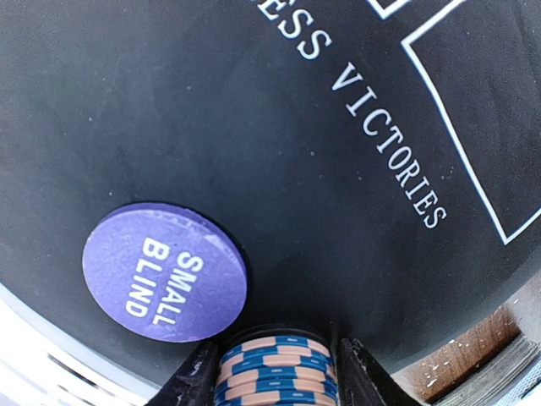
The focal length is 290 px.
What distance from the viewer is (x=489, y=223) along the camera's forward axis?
7.8 cm

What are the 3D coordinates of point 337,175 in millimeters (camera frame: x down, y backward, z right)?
(-6, -66, 15)

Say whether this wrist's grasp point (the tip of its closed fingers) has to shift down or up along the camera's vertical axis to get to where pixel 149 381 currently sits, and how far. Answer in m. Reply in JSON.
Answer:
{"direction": "down", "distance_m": 0.024}

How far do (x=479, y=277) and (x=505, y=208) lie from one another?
0.03 meters

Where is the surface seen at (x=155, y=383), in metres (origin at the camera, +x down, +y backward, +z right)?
(0.080, -0.100, -0.052)

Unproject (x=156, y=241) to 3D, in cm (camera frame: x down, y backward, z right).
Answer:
(1.0, -6.5, -2.9)

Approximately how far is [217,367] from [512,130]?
120 mm

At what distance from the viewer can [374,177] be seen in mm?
67

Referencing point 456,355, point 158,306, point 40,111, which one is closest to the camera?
point 40,111

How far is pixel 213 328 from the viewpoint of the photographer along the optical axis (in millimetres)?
76

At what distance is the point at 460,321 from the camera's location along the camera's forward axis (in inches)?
4.04

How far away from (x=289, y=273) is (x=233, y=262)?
1.6 cm

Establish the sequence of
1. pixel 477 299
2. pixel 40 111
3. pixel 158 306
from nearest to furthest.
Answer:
1. pixel 40 111
2. pixel 158 306
3. pixel 477 299

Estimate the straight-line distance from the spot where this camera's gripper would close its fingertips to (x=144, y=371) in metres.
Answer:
0.06

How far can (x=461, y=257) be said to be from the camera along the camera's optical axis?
8.3cm

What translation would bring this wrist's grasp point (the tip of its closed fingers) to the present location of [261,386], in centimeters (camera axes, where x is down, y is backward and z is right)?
(-0.7, 2.9, -0.5)

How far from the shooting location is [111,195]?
0.06m

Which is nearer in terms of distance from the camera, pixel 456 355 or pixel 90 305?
pixel 90 305

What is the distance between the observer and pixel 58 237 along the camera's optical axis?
2.57 inches

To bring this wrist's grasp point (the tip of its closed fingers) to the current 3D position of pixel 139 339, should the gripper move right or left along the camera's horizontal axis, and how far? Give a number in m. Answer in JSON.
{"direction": "left", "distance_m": 0.049}

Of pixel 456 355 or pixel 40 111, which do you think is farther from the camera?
pixel 456 355

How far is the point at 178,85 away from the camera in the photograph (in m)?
0.05

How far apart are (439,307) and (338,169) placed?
0.244 feet

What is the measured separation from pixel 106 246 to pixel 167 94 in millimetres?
41

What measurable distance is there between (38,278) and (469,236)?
0.14 meters

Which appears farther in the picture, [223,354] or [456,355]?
[456,355]

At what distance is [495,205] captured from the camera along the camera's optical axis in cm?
7.5
